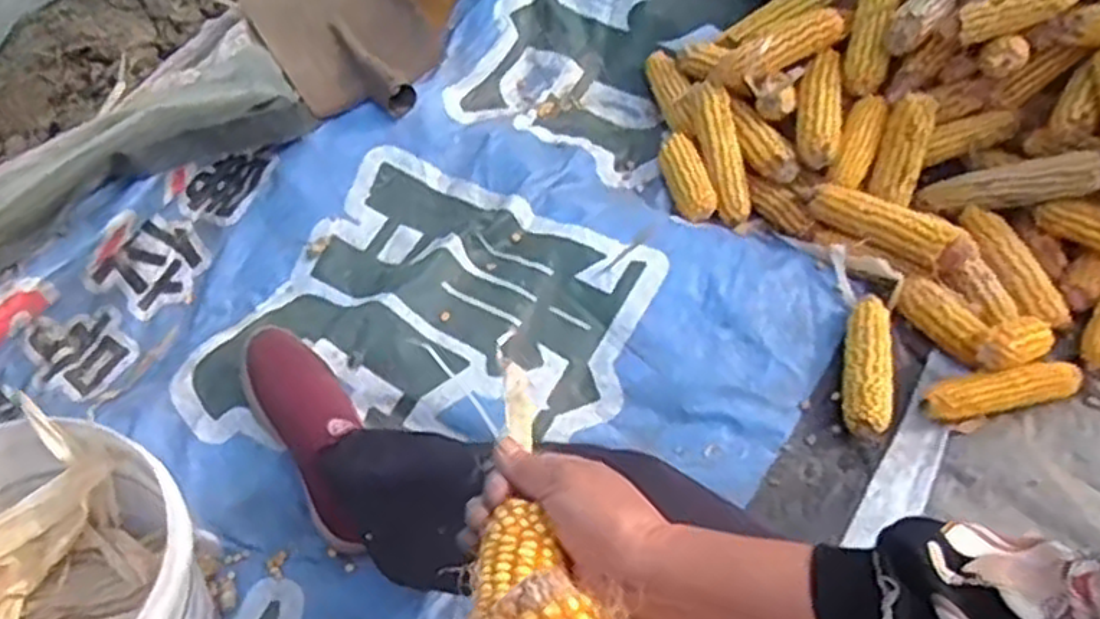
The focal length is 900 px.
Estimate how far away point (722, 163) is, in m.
1.147
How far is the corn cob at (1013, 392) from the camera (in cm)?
99.9
